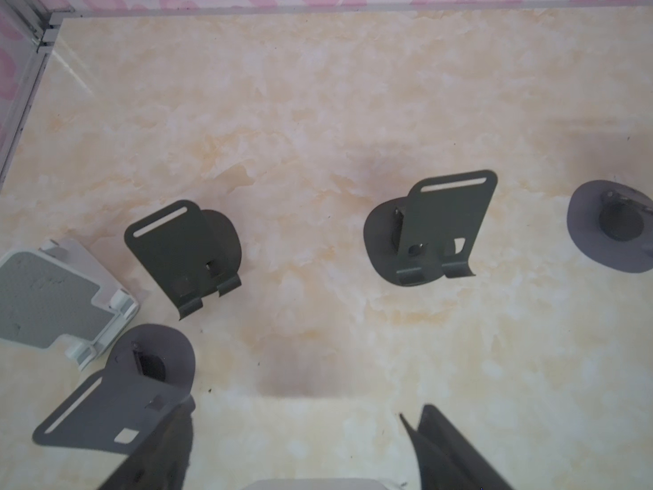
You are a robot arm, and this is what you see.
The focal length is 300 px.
Depth of the grey stand near x=117, y=401 from the viewer in cm? Format: JSON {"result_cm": 18.4}
For my depth test, please say which of the white stand near x=34, y=298 and the point at x=241, y=7 is the farther object. Format: JSON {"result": "point at x=241, y=7"}
What's the front-to-back distance from the point at x=452, y=214 to the point at x=252, y=51, relative to the camera in cm? Format: JSON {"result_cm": 15.4}
Guess how far the point at x=120, y=251 is from the lens. Give it in cm. Format: JSON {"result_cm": 28.6}
Depth estimate for the point at x=486, y=429, please. Give it in cm. Format: JSON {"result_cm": 24.9}
In the actual world, the grey stand near x=117, y=401 is how far from the white stand near x=34, y=298 in cm? Format: JSON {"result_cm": 9.9}
What's the distance from my viewpoint to the point at x=610, y=62 in cm? Format: JSON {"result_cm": 36.1}
Tell me the distance from the camera to the point at x=77, y=100. Give it in cm. Format: JSON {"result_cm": 34.1}
